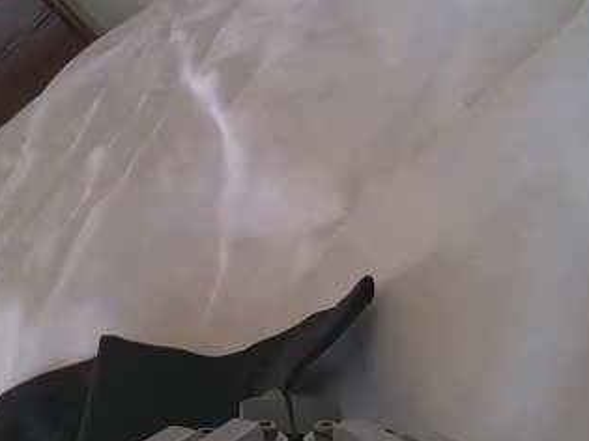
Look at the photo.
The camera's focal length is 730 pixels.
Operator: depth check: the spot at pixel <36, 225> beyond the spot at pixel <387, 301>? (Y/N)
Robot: Y
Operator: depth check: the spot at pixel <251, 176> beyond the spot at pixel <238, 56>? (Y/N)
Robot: N
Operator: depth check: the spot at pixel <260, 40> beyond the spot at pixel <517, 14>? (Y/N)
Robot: Y
